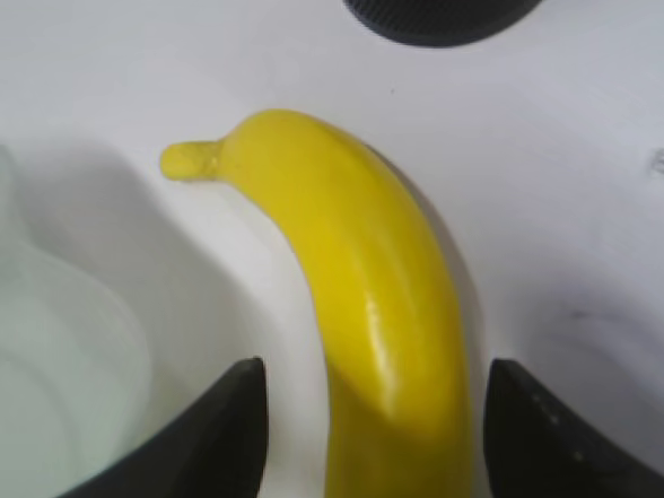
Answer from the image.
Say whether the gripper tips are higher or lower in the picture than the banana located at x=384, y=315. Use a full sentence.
The gripper tips are lower in the picture.
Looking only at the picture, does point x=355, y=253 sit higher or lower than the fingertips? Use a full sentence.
Point x=355, y=253 is higher in the picture.
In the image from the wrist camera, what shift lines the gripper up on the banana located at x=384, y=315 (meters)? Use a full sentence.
Relative to where the gripper currently aims, the banana located at x=384, y=315 lies 0.002 m right and 0.019 m up.
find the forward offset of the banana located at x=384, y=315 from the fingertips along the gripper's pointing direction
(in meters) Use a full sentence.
To be level with the banana located at x=384, y=315, the gripper must still advance 0.009 m.
